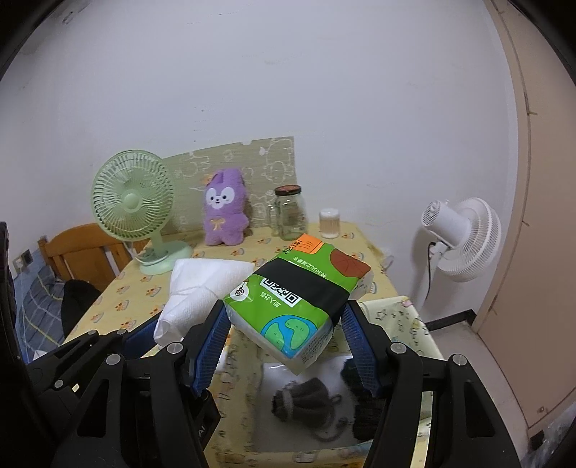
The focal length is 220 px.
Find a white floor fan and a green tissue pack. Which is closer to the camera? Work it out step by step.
White floor fan: pixel (467, 229), depth ≈ 51.7 cm
Green tissue pack: pixel (288, 306), depth ≈ 10.2 cm
Compare the depths: 10.2 < 51.7
Answer: green tissue pack
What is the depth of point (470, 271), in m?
0.484
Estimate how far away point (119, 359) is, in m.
0.061
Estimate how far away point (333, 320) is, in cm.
10.4
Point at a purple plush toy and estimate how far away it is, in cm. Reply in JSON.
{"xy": [226, 221], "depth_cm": 59.9}
